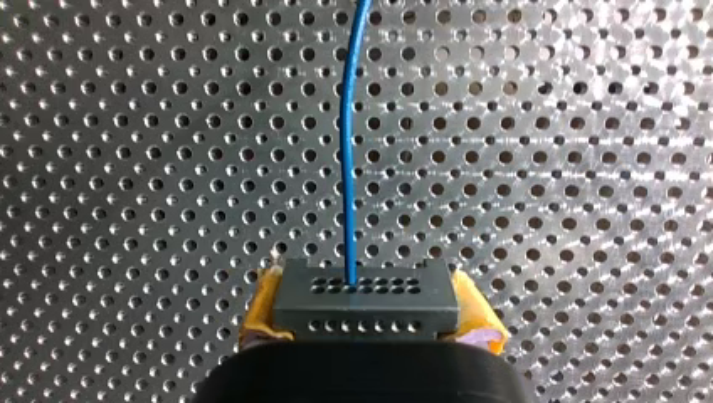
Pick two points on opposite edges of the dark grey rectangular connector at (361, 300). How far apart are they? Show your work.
True span ≈ 3.9 cm
Edge pixels: (276, 300), (456, 300)
Span in the image = 456 - 276 = 180 px
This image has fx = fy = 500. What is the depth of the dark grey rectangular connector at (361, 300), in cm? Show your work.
Depth = focal length · true span / span in the image = 500 · 3.9 / 180 = 10.8 cm
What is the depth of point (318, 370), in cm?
7.8
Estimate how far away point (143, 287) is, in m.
0.34
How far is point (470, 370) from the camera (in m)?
0.08
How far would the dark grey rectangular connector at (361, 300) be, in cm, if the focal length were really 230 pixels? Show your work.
Depth = focal length · true span / span in the image = 230 · 3.9 / 180 = 5.0 cm
